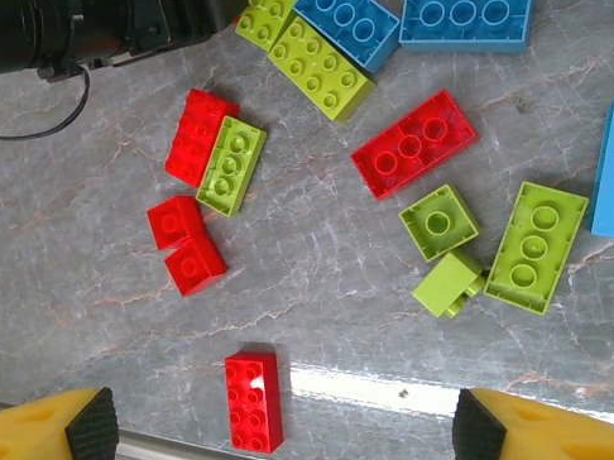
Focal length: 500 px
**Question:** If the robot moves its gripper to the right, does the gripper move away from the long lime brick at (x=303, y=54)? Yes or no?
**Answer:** no

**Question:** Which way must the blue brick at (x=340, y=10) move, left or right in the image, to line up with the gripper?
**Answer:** left

